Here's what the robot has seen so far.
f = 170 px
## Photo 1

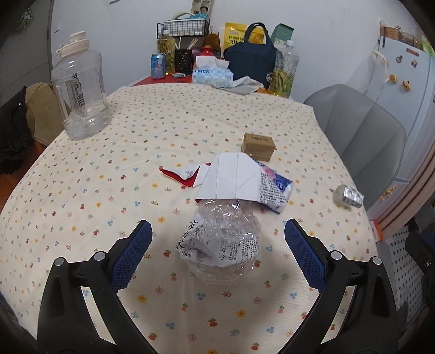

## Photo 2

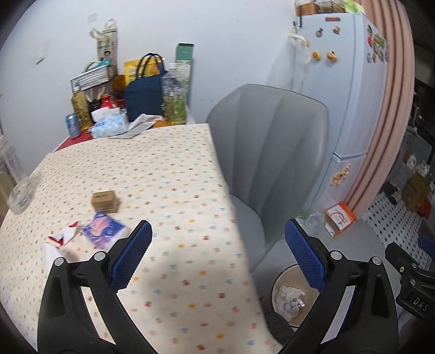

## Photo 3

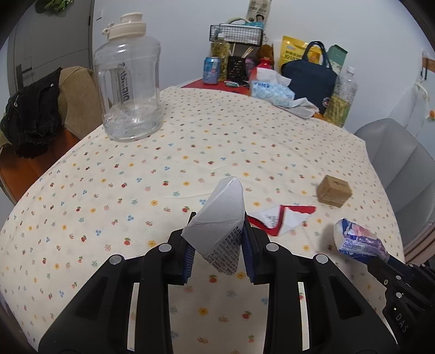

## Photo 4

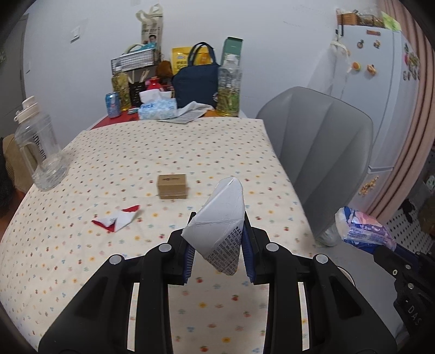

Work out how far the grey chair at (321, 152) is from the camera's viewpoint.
The grey chair at (321, 152) sits 19.7 in from the camera.
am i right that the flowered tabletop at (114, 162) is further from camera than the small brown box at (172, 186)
yes
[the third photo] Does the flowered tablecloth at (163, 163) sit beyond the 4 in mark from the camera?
yes
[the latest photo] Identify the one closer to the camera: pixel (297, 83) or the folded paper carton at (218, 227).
Between pixel (297, 83) and the folded paper carton at (218, 227), the one closer to the camera is the folded paper carton at (218, 227).
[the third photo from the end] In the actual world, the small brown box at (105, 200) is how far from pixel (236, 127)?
The distance of the small brown box at (105, 200) from pixel (236, 127) is about 20.5 in.
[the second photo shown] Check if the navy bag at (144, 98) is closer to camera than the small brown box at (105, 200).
no
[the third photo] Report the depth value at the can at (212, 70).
The estimated depth of the can at (212, 70) from the camera is 21.5 in.
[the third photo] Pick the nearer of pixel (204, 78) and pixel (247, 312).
Between pixel (204, 78) and pixel (247, 312), the one that comes first in depth is pixel (247, 312).
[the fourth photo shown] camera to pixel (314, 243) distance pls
The estimated depth of pixel (314, 243) from the camera is 7.9 in.
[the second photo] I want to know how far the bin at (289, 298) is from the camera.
From the lens, the bin at (289, 298) is about 20.5 in away.
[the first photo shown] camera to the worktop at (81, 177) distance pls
The camera is separated from the worktop at (81, 177) by 7.6 in.
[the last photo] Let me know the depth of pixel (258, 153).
The scene depth at pixel (258, 153) is 15.3 in.
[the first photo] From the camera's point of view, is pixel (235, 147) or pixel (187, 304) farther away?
Comparing how far pixel (187, 304) and pixel (235, 147) are from the camera, the farther is pixel (235, 147).
